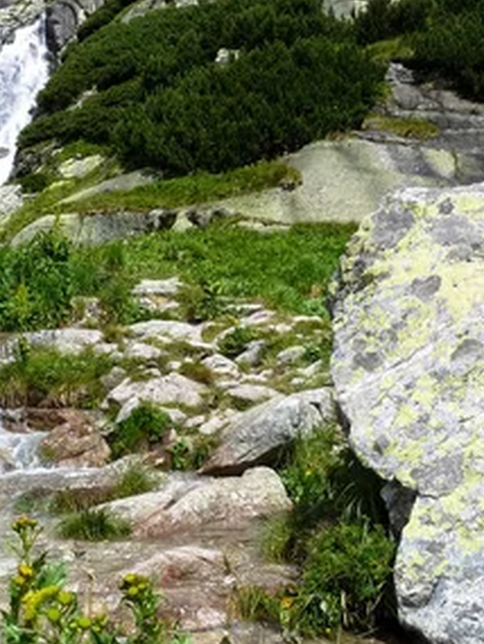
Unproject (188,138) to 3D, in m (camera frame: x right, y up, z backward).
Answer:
(-1.32, 4.49, -23.02)

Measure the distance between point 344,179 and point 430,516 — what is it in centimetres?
1670

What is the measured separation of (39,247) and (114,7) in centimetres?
3043

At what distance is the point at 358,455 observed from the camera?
201 inches

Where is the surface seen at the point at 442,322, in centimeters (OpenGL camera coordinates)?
(116, 0, -561)

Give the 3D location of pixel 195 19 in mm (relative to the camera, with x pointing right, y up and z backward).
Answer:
(-1577, 10133, -31482)

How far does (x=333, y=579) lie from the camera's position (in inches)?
188

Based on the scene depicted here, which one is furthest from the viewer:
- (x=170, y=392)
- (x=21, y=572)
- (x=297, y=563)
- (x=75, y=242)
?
(x=75, y=242)

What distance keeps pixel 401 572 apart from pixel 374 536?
0.40m

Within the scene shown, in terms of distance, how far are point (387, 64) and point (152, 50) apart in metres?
9.70

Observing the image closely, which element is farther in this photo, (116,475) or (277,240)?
(277,240)

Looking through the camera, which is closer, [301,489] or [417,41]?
[301,489]

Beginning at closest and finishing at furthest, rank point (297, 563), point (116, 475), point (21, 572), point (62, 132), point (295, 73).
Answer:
point (21, 572) → point (297, 563) → point (116, 475) → point (295, 73) → point (62, 132)

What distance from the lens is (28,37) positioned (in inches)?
2067

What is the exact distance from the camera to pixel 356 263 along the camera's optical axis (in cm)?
647

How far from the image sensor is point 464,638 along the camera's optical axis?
4.28 metres

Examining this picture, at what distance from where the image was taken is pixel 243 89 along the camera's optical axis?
23612 millimetres

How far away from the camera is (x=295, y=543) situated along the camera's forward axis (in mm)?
5655

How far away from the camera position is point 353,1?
3031 cm

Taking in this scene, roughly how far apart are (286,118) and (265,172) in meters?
1.89

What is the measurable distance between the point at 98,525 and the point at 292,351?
4437mm

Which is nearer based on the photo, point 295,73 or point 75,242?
point 75,242

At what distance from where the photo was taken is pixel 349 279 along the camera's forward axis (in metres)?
6.45
